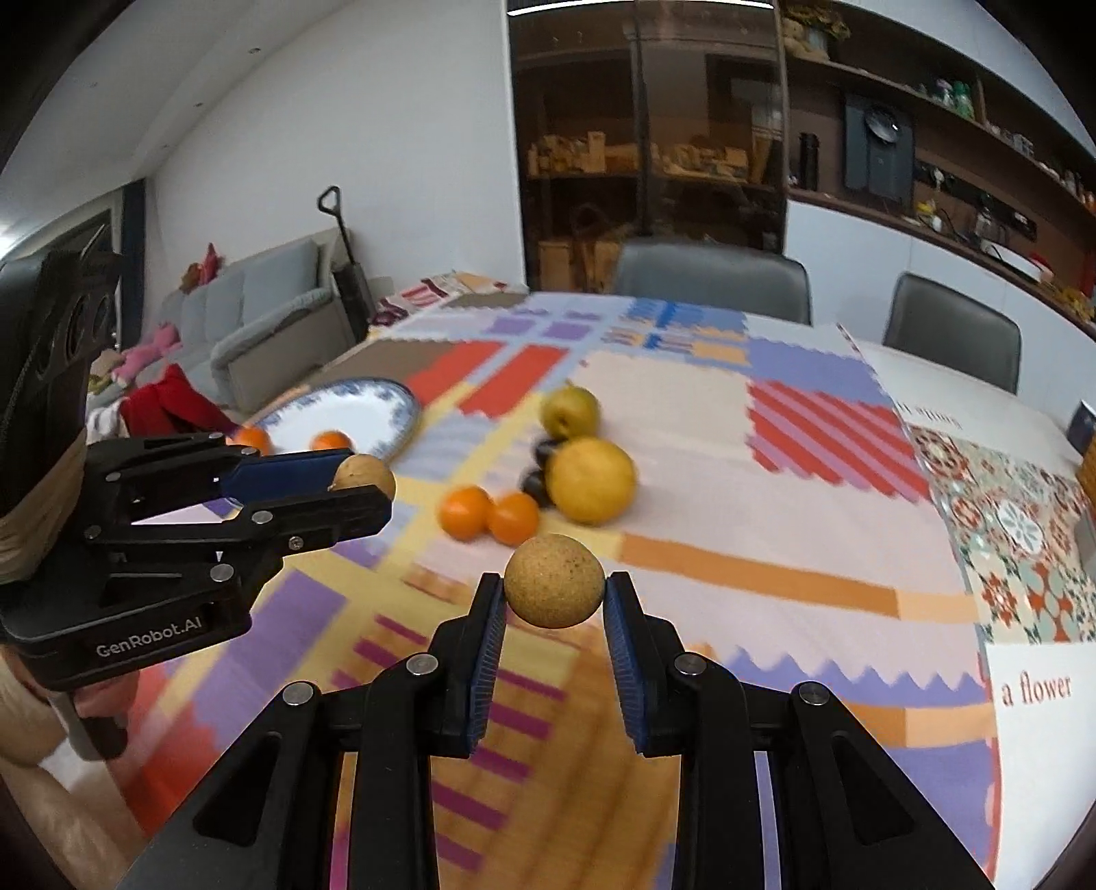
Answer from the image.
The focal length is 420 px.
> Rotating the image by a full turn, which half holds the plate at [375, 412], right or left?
left
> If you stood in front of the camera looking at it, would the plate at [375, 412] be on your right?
yes
